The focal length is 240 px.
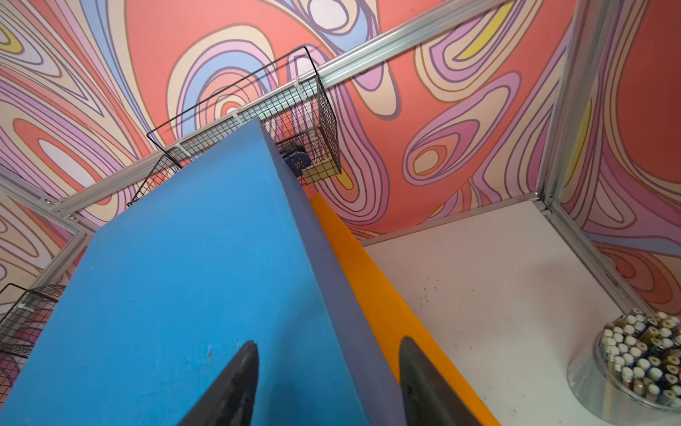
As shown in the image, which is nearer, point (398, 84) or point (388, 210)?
point (398, 84)

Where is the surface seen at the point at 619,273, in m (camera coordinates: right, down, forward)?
(0.513, 0.104, 0.466)

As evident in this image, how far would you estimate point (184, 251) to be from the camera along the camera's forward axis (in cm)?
17.6

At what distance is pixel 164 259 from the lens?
180 millimetres

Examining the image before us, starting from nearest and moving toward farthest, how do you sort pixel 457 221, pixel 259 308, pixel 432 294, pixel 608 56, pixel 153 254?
pixel 259 308, pixel 153 254, pixel 608 56, pixel 432 294, pixel 457 221

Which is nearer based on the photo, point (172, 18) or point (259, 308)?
point (259, 308)

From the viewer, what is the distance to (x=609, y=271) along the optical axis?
47.5 centimetres

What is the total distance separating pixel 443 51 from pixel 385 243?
446 mm

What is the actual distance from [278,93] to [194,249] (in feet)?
1.22

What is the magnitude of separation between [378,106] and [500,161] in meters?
0.33

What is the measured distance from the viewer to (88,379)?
0.461 feet

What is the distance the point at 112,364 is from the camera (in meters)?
0.14

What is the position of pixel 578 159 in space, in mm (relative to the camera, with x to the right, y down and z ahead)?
(452, -94, 478)

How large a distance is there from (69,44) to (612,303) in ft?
3.46

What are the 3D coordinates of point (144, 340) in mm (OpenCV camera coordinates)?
(-117, 71, 141)

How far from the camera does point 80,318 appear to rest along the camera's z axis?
0.18 m

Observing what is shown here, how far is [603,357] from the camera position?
0.960 feet

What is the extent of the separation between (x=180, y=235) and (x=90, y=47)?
484 millimetres

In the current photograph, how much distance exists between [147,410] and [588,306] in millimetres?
651

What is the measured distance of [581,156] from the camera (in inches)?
18.45

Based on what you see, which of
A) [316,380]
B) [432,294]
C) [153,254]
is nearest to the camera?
[316,380]

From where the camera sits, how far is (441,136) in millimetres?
545

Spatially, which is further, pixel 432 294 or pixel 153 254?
pixel 432 294
